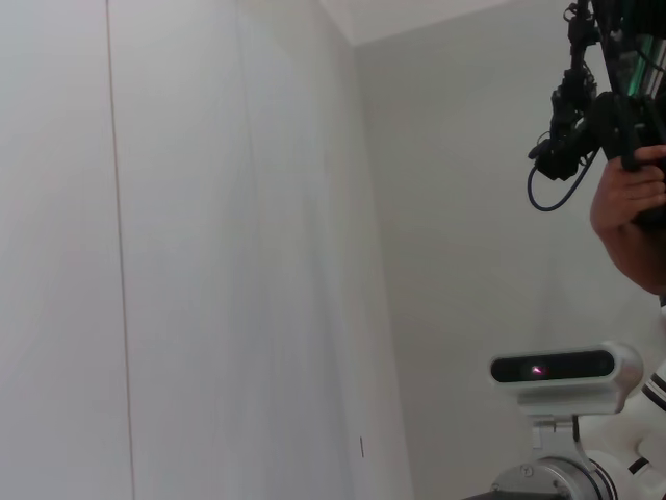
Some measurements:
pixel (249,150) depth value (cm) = 108.1
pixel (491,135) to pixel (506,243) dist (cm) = 30.7
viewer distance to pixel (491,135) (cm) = 177.1
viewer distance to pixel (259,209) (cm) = 107.5
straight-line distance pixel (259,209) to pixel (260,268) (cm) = 10.6
